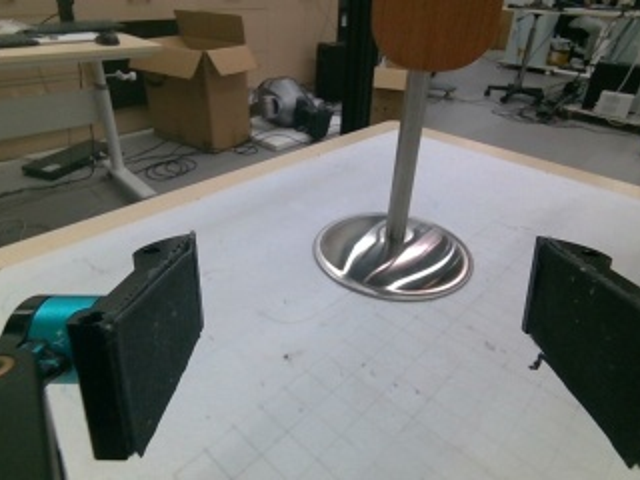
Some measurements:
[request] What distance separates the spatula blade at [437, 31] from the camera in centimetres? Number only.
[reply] 26.3
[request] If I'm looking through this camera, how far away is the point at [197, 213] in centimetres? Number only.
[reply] 47.1
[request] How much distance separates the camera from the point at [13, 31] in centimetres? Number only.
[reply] 144.3
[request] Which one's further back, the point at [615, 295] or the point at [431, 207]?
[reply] point at [431, 207]
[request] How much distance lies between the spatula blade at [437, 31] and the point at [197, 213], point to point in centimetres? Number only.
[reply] 30.8
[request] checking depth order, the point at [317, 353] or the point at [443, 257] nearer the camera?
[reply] point at [317, 353]
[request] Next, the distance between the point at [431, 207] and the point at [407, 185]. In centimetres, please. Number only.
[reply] 14.1
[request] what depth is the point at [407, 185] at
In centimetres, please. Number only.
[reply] 37.3
